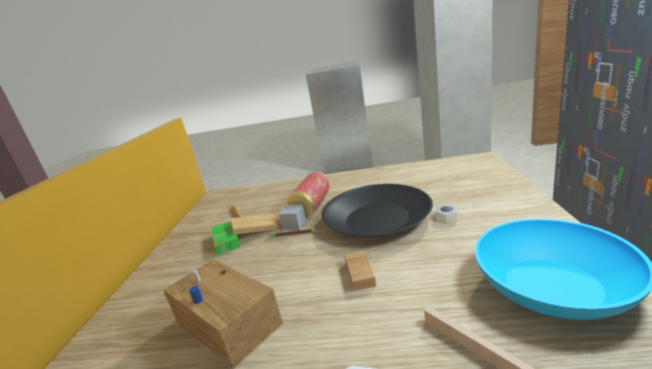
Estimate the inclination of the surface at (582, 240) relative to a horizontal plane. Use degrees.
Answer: 56°
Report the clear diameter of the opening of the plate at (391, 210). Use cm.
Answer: 22.0 cm
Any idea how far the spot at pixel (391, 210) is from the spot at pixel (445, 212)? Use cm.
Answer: 12.0 cm
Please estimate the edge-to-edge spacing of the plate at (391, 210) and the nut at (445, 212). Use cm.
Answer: 0.9 cm
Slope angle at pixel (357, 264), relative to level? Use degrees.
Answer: 0°
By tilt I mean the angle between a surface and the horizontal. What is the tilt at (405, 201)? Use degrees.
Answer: 27°
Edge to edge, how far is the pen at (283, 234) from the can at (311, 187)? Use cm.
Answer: 5.3 cm
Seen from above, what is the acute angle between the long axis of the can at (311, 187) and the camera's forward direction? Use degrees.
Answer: 22°
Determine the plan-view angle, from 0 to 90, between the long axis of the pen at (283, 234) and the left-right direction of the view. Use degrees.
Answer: 3°
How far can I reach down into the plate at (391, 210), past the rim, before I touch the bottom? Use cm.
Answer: 2.7 cm
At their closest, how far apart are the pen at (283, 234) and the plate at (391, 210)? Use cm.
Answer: 2.7 cm
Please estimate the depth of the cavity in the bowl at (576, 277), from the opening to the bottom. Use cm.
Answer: 4.7 cm
